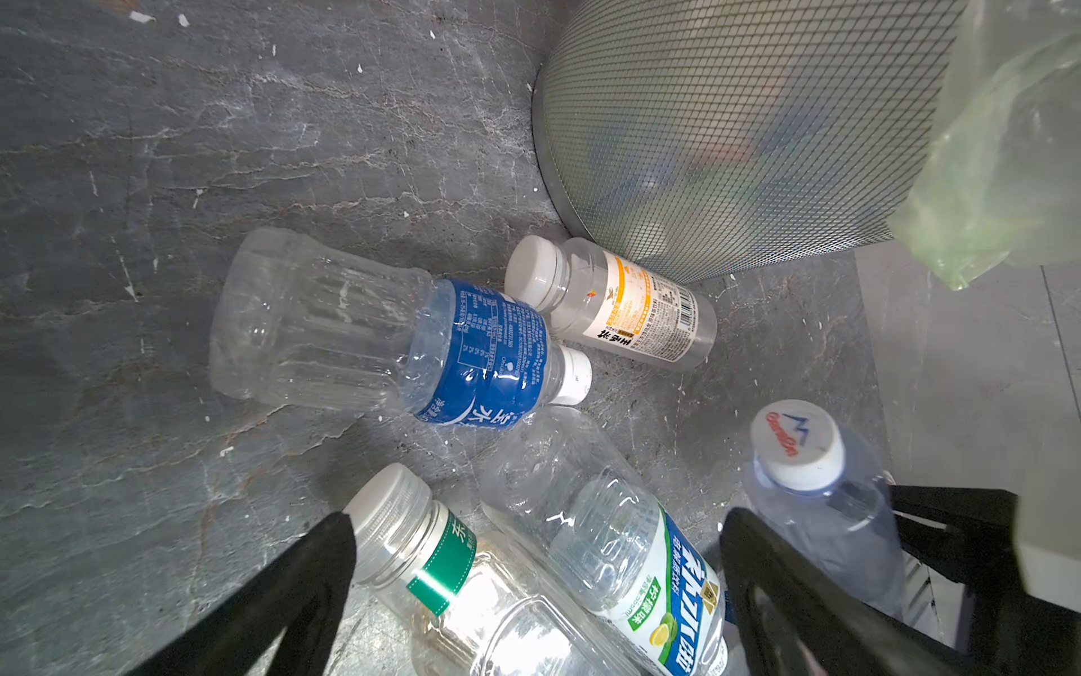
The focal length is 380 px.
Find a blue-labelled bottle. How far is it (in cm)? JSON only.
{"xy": [335, 329], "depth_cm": 13.4}
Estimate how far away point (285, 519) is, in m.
0.164
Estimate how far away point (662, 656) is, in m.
0.194
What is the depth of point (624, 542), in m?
0.185
